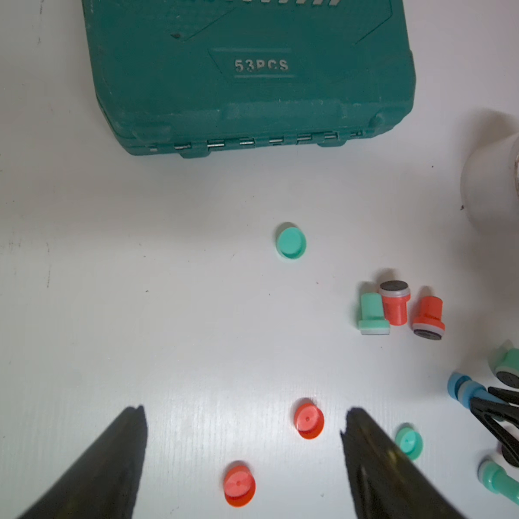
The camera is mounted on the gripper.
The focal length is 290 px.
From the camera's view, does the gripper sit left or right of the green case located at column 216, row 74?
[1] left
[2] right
2
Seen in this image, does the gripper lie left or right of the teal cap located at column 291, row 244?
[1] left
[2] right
1
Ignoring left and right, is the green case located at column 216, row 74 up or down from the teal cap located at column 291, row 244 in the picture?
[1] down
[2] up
2
